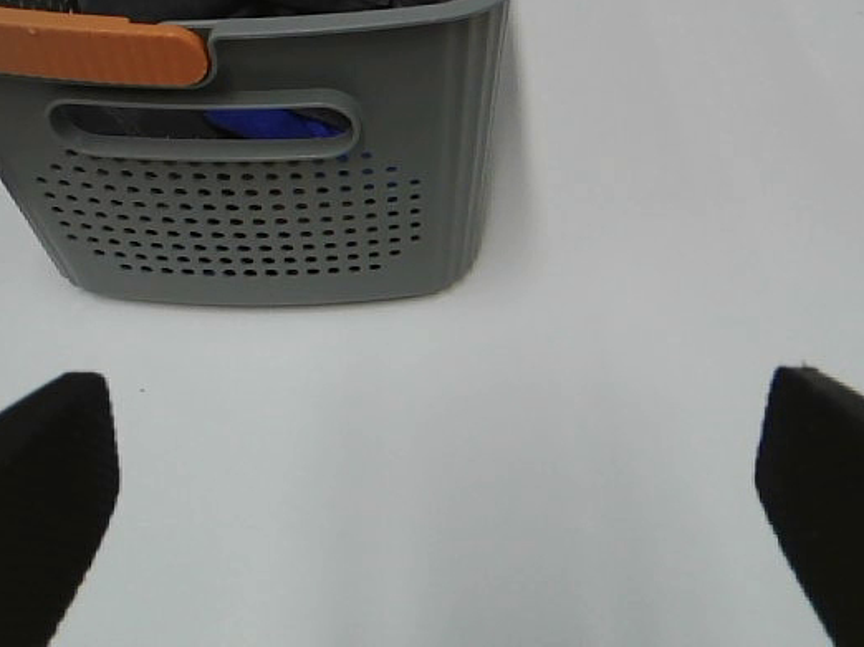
Prompt: Looking down the gripper's axis, how far ahead of the tips is the basket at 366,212? Round it. Reply in plain English.
Response: Still 0.25 m.

Prompt: I need the approach-axis distance from the fingertips to the blue cloth at 252,124. Round it. Reply in plain English.
Response: About 0.33 m along the axis.

Prompt: What's the left-right separation from the fingertips to the blue cloth at 252,124? Round it. Reply in plain English.
Response: My estimate is 0.10 m left.

Prompt: L/R offset to the basket from the tips? Round it. Reply in plain English.
Response: From here, 0.03 m left.

